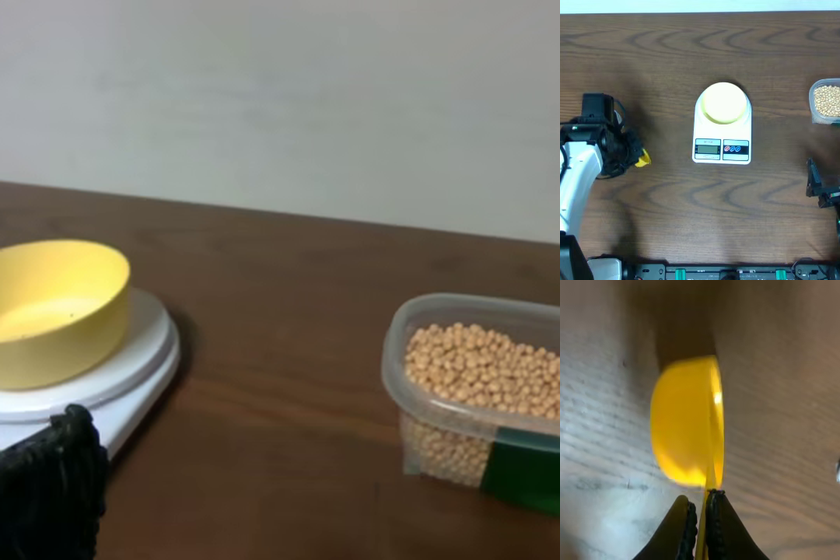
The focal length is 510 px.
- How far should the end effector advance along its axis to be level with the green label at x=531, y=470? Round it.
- 12 cm.
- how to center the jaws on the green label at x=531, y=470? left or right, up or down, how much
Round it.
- Right by 10 cm, down by 13 cm.
